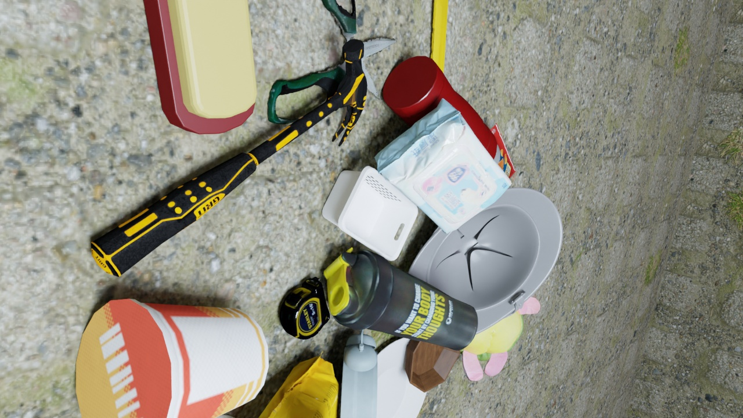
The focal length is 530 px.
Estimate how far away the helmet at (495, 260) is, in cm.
82.1
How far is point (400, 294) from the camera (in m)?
0.632
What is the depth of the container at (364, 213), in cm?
65.9
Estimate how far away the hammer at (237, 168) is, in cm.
51.0
